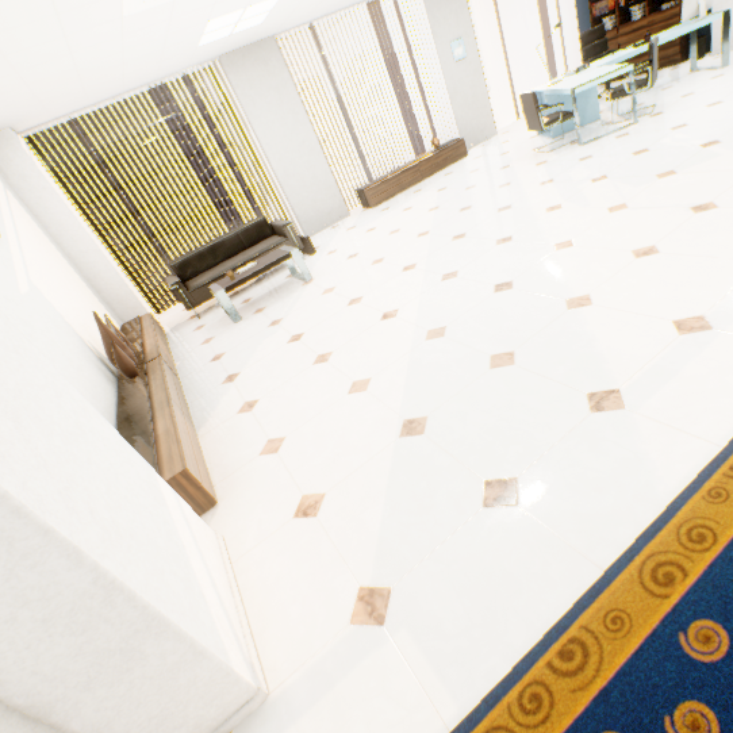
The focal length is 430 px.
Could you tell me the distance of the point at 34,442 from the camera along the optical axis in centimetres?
136

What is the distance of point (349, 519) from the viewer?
222cm

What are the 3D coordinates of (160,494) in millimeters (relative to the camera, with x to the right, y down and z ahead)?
(-952, 596, 2071)

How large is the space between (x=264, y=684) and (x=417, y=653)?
2.06 feet

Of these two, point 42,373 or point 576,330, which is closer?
point 42,373

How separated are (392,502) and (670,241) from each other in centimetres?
284

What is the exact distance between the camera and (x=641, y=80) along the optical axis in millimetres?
6119

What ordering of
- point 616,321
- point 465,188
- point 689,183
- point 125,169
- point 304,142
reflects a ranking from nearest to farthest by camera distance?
point 616,321 → point 689,183 → point 465,188 → point 304,142 → point 125,169

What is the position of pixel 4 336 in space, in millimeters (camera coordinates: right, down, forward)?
(-1310, -109, 1660)

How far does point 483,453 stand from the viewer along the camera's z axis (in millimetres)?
2207

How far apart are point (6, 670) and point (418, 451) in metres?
1.78

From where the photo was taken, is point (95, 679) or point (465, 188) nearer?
point (95, 679)

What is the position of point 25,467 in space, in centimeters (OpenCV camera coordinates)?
(-92, 27, 123)

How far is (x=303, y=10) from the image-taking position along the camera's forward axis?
6.40 metres

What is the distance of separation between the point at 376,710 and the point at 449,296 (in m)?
3.07

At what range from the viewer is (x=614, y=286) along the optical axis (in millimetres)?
2942

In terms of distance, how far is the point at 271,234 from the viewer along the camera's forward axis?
7262mm

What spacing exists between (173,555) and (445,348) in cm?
215

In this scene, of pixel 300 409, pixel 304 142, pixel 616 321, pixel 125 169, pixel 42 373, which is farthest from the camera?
pixel 125 169

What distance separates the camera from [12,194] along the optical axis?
5650mm

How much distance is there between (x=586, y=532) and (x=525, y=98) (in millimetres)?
6799

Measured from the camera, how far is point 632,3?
8.14 m
